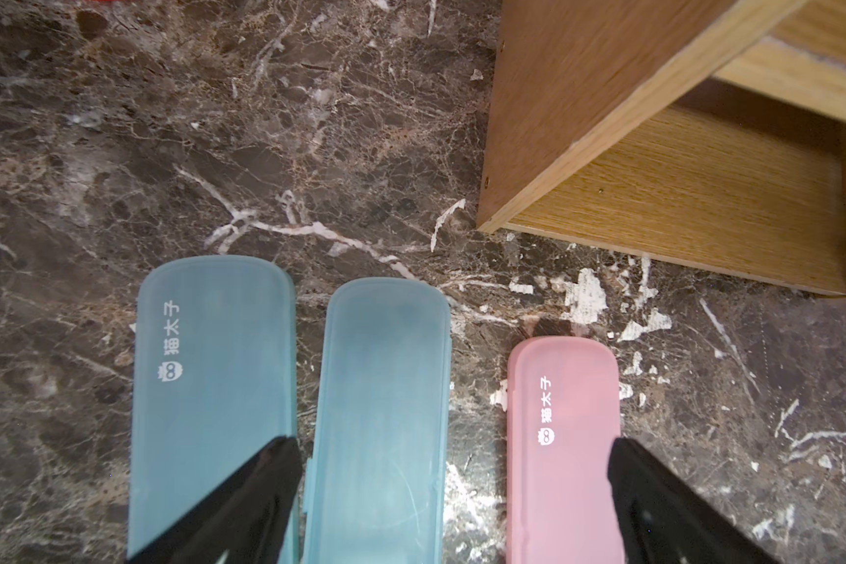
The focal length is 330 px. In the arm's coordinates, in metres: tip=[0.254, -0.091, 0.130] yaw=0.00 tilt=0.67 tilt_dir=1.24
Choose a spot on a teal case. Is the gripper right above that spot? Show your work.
Teal case: pixel (373, 497)
Going straight down, the gripper lands at: (408, 388)
Gap right in the image ≈ -0.019 m
Gap up in the image ≈ -0.054 m
Image right, in the arm's axes = (cos(yaw), sin(yaw)) = (cos(0.00), sin(0.00)) = (1.000, 0.000)
Image up, in the arm's axes = (-sin(yaw), cos(yaw)) = (0.000, 1.000)
Move = gap right × image right + gap up × image up = -0.019 × (1.000, 0.000) + (-0.054) × (0.000, 1.000) = (-0.019, -0.054) m
New position = tip + move = (0.254, -0.091) + (-0.019, -0.054) = (0.235, -0.145) m
Length of the move = √((-0.019)² + (-0.054)²) = 0.057 m
Lined up (within 0.02 m)? 0.057 ≥ 0.02, so no
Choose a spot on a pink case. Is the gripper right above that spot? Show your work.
Pink case: pixel (560, 505)
Going straight down, the gripper lands at: (408, 388)
Gap right in the image ≈ 0.093 m
Gap up in the image ≈ -0.068 m
Image right, in the arm's axes = (cos(yaw), sin(yaw)) = (cos(0.00), sin(0.00)) = (1.000, 0.000)
Image up, in the arm's axes = (-sin(yaw), cos(yaw)) = (0.000, 1.000)
Move = gap right × image right + gap up × image up = 0.093 × (1.000, 0.000) + (-0.068) × (0.000, 1.000) = (0.093, -0.068) m
New position = tip + move = (0.254, -0.091) + (0.093, -0.068) = (0.347, -0.159) m
Length of the move = √(0.093² + (-0.068)²) = 0.115 m
Lined up (within 0.02 m)? 0.115 ≥ 0.02, so no
